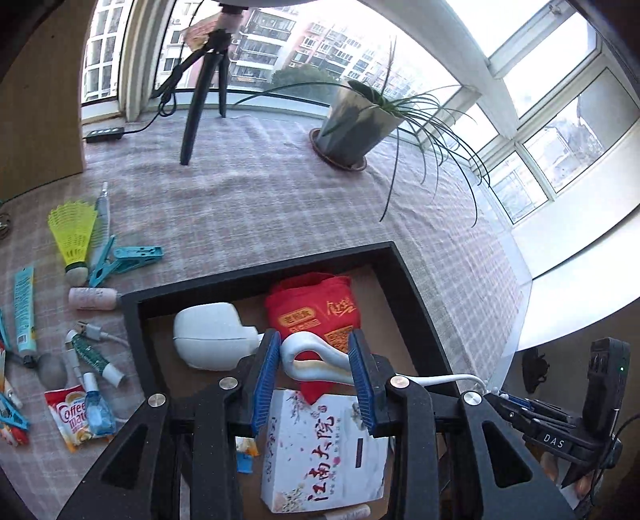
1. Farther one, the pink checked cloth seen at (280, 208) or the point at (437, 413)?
pink checked cloth seen at (280, 208)
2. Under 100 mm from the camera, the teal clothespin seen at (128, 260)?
no
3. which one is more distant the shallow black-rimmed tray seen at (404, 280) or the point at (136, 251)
shallow black-rimmed tray seen at (404, 280)
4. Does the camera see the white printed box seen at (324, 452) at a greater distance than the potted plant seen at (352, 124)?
no
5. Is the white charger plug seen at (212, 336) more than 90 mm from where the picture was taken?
yes
